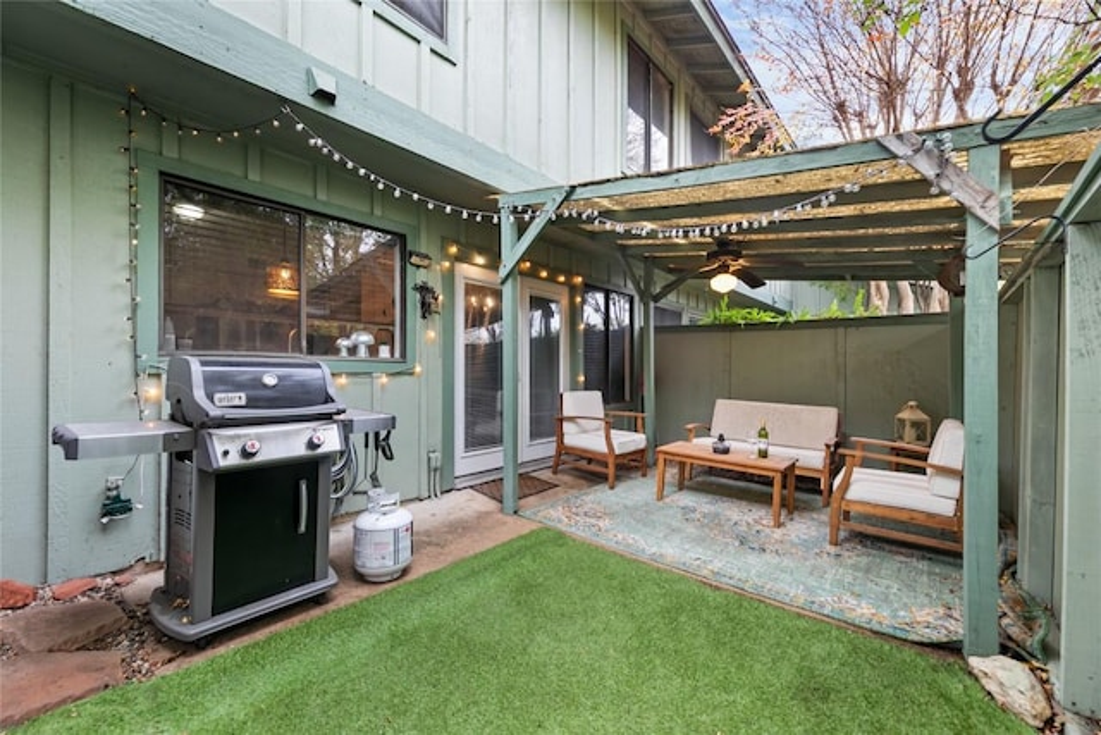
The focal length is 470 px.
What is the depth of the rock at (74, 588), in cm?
254.9
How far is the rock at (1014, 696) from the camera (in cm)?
188.8
